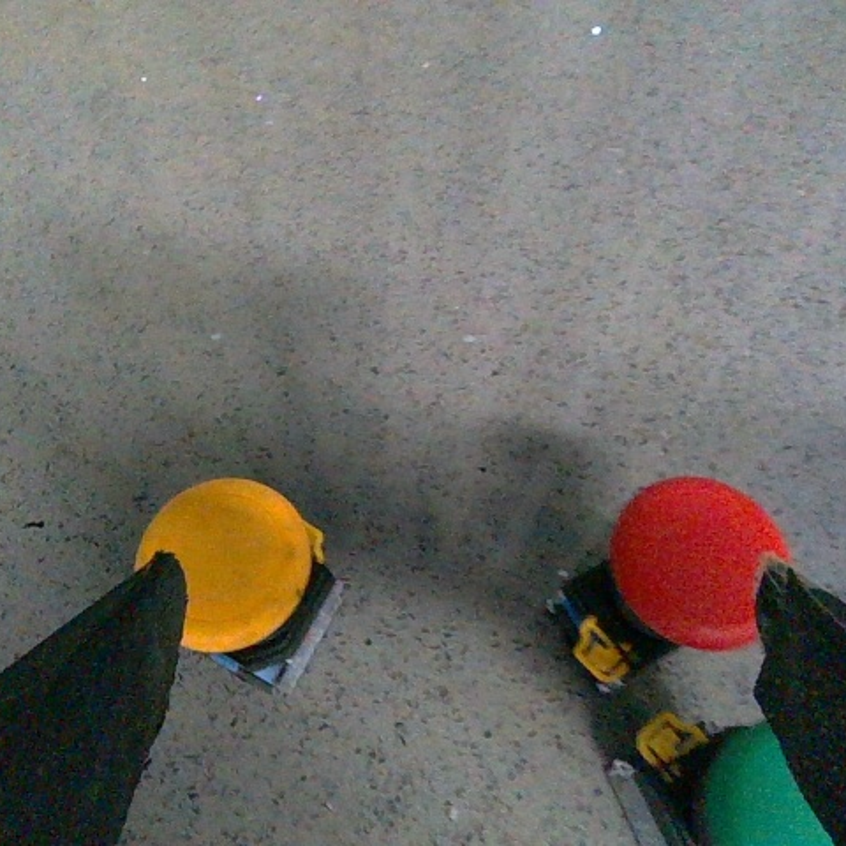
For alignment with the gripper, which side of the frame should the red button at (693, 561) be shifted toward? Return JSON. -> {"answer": "left"}
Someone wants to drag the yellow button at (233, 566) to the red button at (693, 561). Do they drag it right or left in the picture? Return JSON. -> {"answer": "right"}
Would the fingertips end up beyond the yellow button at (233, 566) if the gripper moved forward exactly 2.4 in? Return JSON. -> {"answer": true}
